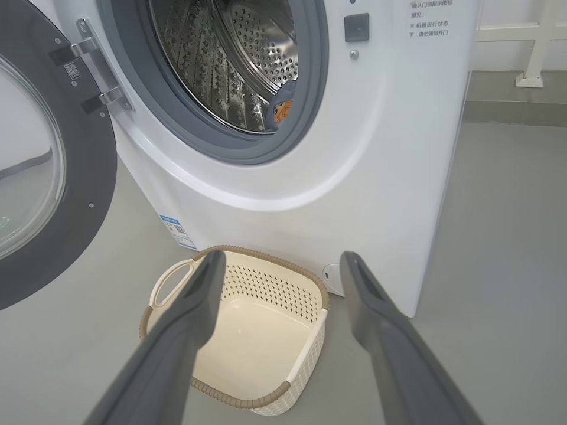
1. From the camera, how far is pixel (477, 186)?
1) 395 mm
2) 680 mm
2)
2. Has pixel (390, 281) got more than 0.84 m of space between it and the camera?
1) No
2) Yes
1)
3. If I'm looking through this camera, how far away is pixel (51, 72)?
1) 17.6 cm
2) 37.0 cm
2)
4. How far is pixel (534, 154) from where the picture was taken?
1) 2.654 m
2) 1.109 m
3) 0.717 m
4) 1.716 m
3)
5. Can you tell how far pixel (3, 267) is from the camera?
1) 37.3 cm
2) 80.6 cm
1)
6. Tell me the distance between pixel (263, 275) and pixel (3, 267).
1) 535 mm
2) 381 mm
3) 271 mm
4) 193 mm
2)
